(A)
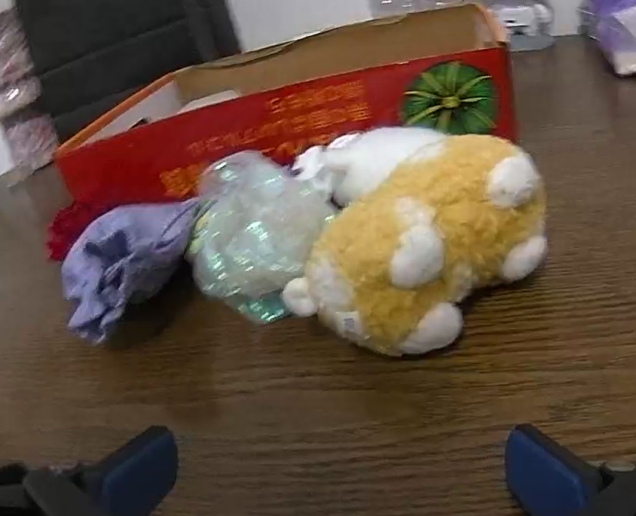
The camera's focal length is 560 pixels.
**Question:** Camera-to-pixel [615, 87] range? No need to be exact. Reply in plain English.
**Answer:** Maybe 40cm.

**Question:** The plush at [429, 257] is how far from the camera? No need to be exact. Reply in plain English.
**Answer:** About 18cm from the camera.

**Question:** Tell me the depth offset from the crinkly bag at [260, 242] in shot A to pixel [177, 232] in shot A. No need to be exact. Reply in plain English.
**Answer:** 5cm, approximately.

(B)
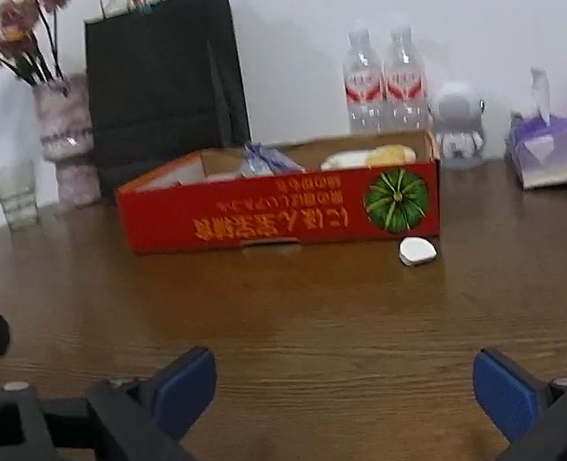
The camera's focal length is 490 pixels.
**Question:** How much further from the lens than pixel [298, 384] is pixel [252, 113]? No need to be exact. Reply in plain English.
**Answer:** Around 58cm, I think.

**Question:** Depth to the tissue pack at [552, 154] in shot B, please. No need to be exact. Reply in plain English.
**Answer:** Estimated at 50cm.

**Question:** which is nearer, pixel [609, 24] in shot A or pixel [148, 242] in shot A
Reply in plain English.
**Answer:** It's pixel [148, 242] in shot A.

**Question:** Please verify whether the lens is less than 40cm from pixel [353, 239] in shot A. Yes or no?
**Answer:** yes

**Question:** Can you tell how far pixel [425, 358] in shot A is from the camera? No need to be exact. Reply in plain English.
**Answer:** Roughly 20cm.

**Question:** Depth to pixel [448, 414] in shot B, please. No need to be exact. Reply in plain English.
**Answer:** It's roughly 21cm from the lens.

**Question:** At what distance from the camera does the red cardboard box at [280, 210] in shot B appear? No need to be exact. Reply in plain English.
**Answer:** Close to 45cm.

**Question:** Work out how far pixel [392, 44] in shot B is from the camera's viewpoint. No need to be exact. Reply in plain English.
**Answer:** Its depth is about 70cm.

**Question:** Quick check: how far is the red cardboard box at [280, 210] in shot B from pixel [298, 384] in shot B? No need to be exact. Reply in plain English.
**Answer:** About 22cm apart.

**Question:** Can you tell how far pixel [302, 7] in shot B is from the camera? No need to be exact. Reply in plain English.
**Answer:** Roughly 74cm from the viewpoint.

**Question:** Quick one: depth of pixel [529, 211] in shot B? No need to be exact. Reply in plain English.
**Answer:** It's 46cm away.

